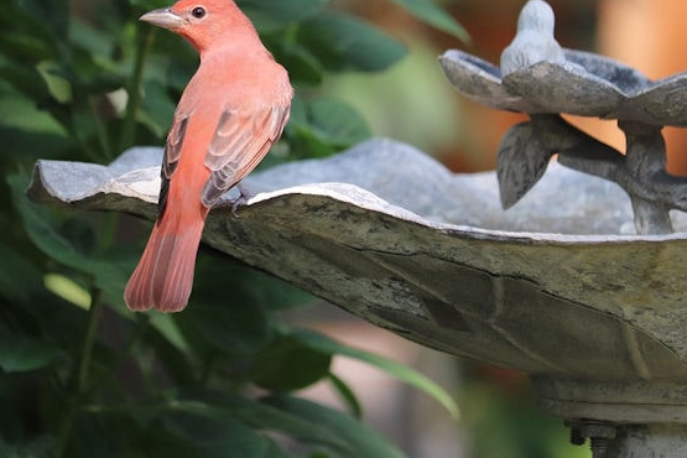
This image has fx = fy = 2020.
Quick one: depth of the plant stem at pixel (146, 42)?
around 120.5 centimetres
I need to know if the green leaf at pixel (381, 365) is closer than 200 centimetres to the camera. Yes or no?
yes
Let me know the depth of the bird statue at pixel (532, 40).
around 99.9 centimetres
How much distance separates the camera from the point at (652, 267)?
around 87.3 centimetres
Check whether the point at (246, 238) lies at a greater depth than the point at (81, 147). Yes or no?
no
